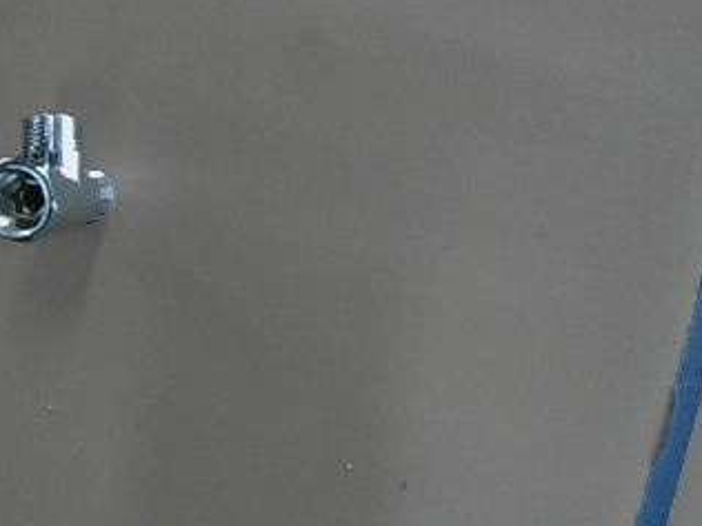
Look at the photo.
Along the camera's viewing axis, the spot at (16, 453) is 39 cm out.
Between the spot at (321, 100) and the spot at (205, 107), the distance is 4 cm.
The distance from the camera to the spot at (205, 107) is 36 cm.
From the viewpoint of this photo, the spot at (123, 85) is 37 cm away.
The Euclidean distance from the spot at (480, 493) to the spot at (556, 416) measures 4 cm.
From the lens, the spot at (192, 389) is about 38 cm away.
The depth at the spot at (321, 100) is 36 cm.
